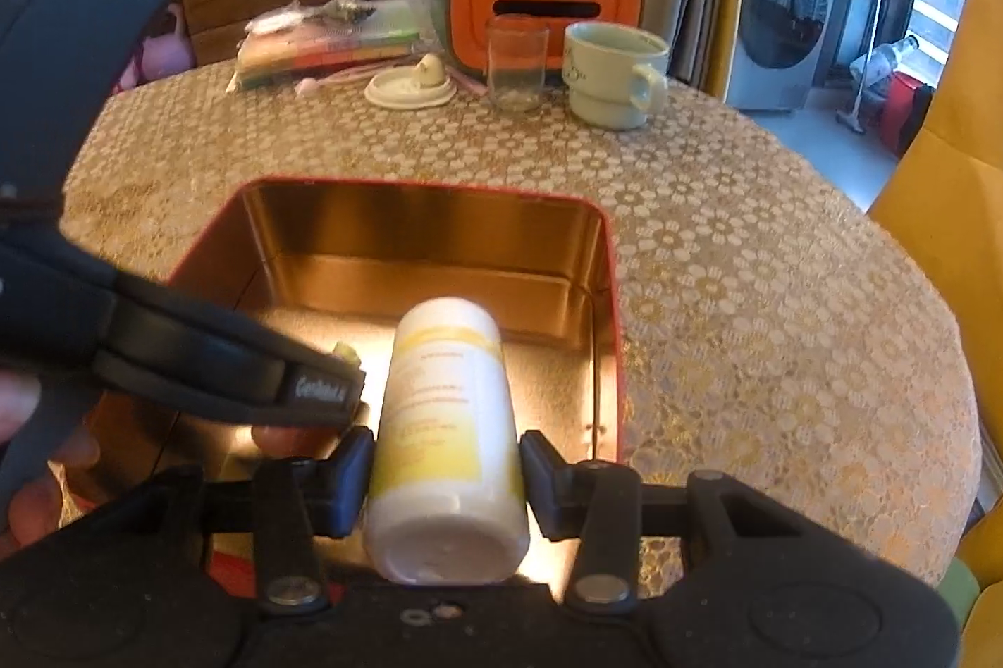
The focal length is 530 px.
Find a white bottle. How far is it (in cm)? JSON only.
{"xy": [447, 514], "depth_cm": 10.2}
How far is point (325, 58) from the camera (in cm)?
47.8
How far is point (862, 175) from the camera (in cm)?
145.9
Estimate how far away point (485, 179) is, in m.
0.356
